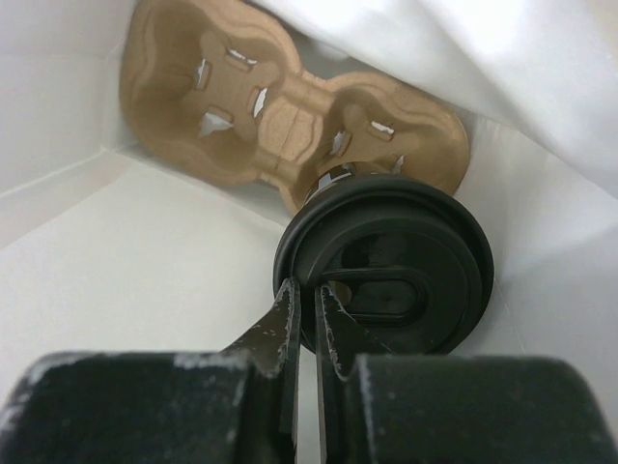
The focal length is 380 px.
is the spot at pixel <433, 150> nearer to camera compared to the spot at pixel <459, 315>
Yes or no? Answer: no
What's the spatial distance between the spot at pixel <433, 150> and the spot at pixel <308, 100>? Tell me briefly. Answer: Looks like 8.0 cm.
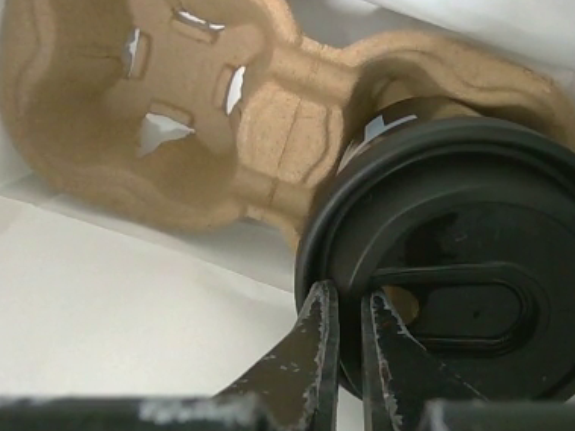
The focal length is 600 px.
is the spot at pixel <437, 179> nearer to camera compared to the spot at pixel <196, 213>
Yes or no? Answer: yes
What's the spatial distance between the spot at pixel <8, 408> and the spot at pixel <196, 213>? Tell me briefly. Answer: Looks like 20.3 cm.
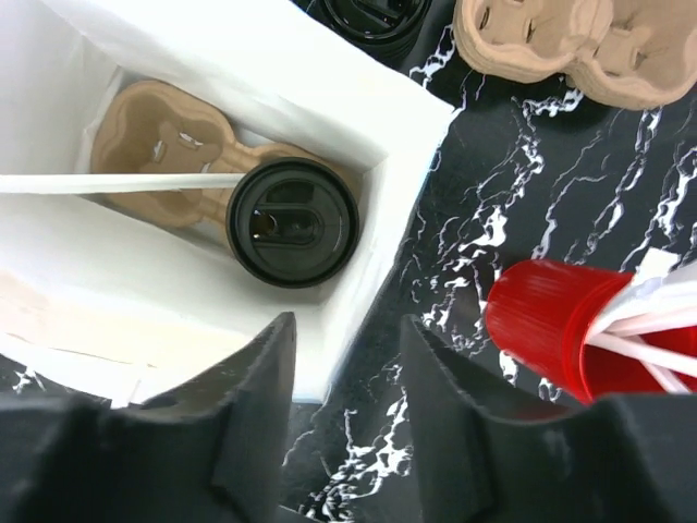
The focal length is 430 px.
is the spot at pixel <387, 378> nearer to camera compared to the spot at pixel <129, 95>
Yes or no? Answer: no
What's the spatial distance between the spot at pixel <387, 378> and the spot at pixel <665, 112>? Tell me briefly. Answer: Looks like 39.2 cm.
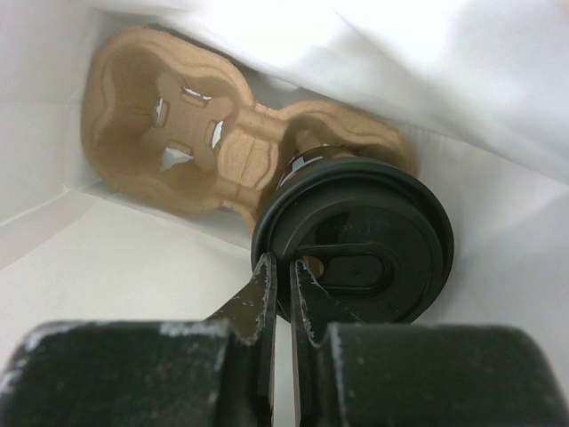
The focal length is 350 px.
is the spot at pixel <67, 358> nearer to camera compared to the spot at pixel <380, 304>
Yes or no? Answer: yes
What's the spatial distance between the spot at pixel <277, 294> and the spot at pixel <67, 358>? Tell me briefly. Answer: Looks like 11.8 cm.
